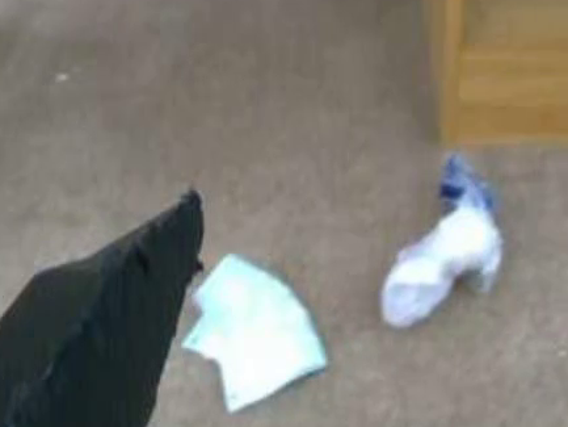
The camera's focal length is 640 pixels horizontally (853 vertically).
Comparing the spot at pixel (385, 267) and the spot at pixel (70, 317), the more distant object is the spot at pixel (385, 267).
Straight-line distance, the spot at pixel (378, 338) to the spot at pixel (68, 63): 55 centimeters.
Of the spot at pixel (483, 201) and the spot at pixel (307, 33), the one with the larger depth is the spot at pixel (307, 33).
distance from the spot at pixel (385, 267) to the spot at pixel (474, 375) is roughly 13 centimeters
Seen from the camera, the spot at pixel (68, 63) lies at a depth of 90 centimeters.
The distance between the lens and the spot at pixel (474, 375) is 51 centimeters.
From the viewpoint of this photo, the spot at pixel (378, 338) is 55 centimeters away.
